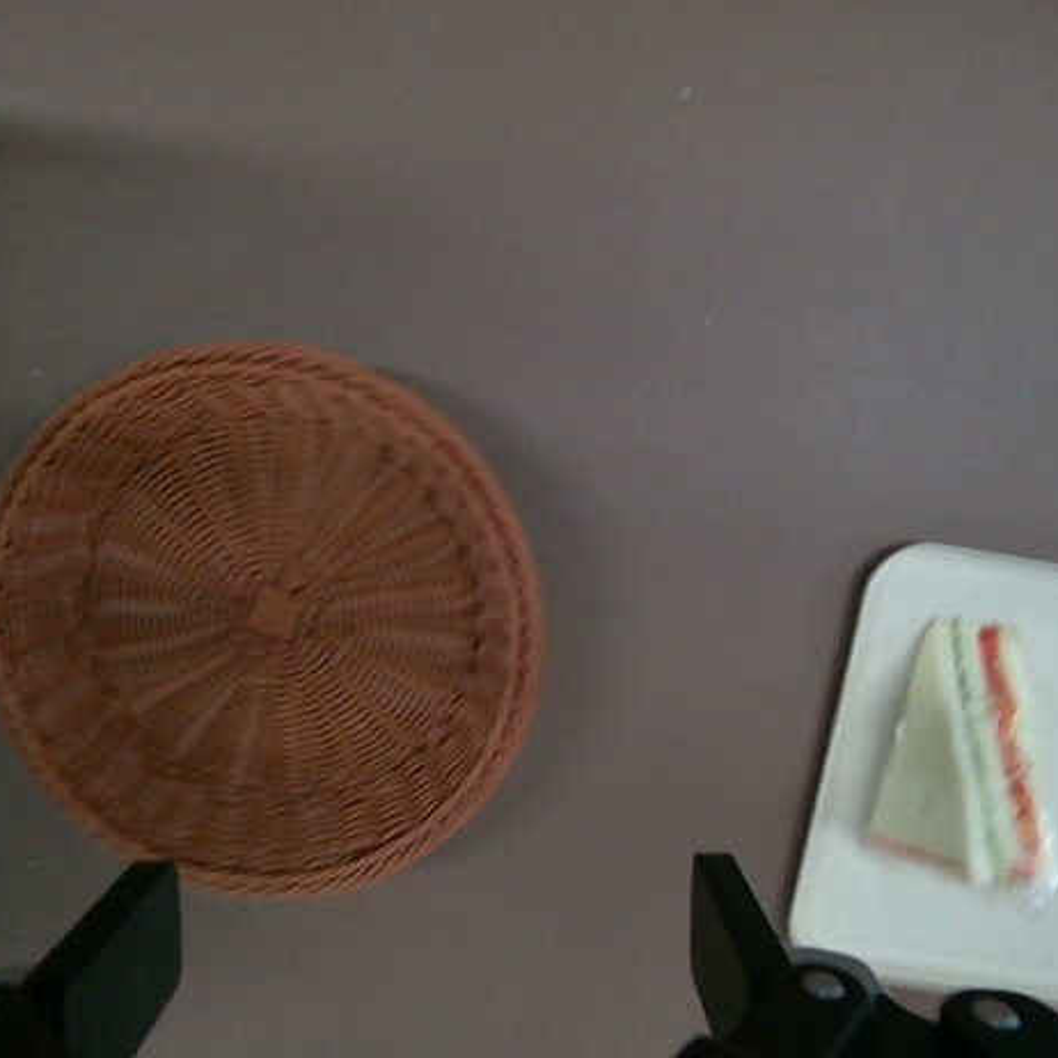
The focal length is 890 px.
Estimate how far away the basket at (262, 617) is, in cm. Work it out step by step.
True size ~ 29.1 cm
Edges: (259, 344), (259, 894)
Size in pixels = 894 - 344 = 550 px
Depth = focal length * true size / size in pixels = 890 * 29.1 / 550 = 47.1 cm
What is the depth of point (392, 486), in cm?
48.2
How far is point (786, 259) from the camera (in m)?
0.487
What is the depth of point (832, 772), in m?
0.523
